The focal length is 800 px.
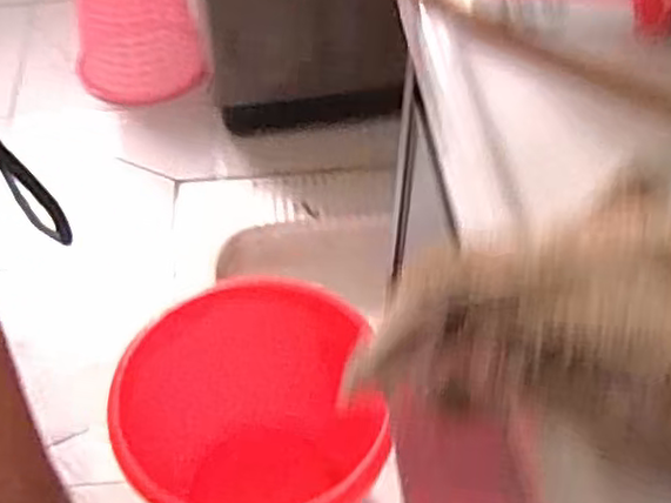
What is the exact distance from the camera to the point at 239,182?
1.49 metres

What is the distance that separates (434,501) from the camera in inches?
35.35

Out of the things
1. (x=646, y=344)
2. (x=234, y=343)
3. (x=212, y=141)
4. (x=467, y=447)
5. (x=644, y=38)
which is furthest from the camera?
(x=212, y=141)

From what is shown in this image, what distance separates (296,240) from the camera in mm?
1453

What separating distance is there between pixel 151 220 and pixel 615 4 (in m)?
1.24

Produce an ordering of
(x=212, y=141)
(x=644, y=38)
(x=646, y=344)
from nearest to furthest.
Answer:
(x=646, y=344)
(x=644, y=38)
(x=212, y=141)

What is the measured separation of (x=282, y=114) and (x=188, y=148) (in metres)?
0.20

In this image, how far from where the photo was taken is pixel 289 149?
1.57m

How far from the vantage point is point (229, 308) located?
37.19 inches

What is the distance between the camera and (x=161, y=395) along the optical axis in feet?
3.27

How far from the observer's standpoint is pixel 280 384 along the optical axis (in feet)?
3.44

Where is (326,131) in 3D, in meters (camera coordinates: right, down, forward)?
(-0.023, -0.228, 1.541)

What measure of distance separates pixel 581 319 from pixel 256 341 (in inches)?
31.30

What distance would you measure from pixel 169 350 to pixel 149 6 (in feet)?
2.77

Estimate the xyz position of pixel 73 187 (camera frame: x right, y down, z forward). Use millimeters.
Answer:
(-506, -123, 1505)

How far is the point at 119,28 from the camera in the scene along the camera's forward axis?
5.134 feet

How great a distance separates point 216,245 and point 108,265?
0.20 meters

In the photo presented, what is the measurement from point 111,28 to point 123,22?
3.2cm

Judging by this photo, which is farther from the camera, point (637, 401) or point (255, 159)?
point (255, 159)

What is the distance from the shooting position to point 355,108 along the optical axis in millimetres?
1509

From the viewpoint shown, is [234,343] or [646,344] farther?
[234,343]

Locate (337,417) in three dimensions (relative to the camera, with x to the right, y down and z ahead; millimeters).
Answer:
(1, 224, 1072)

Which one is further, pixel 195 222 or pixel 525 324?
pixel 195 222
